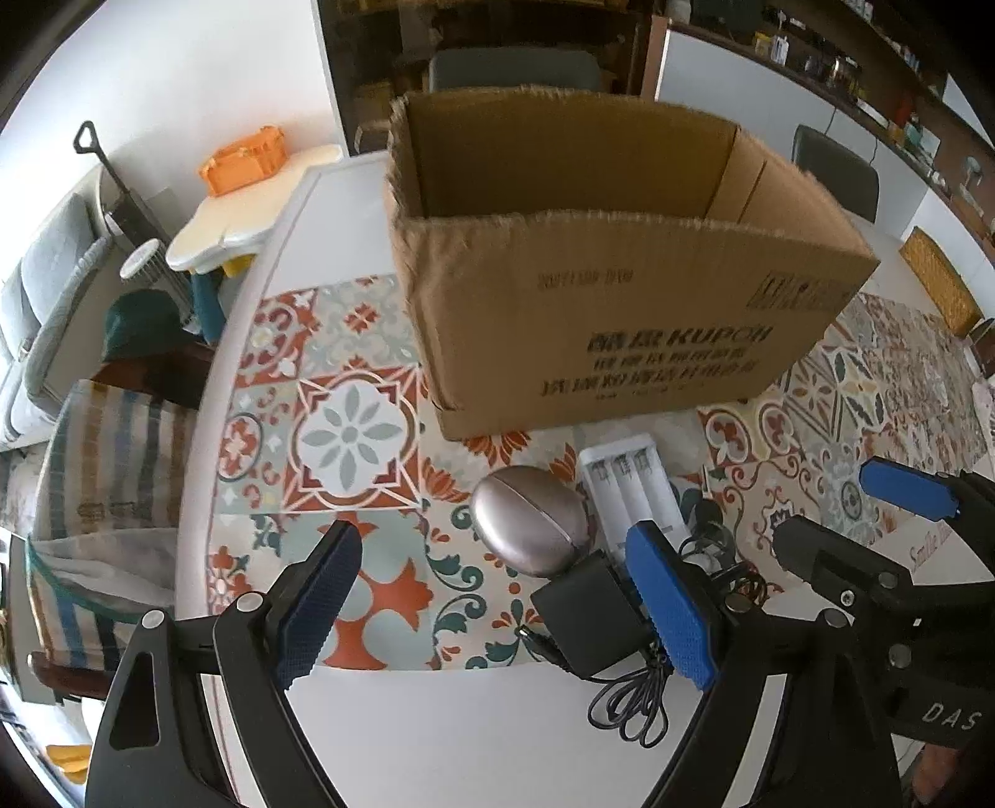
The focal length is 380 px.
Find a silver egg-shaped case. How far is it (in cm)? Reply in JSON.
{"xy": [529, 519], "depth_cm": 17.6}
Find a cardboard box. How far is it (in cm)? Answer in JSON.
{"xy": [622, 324], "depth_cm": 13.8}
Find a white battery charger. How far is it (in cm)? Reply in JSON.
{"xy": [632, 491], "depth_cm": 20.2}
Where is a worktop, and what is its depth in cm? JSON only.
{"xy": [436, 734], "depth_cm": 15.0}
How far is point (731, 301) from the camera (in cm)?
12.9
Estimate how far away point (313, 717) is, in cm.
14.9
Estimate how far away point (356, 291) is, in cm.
28.7
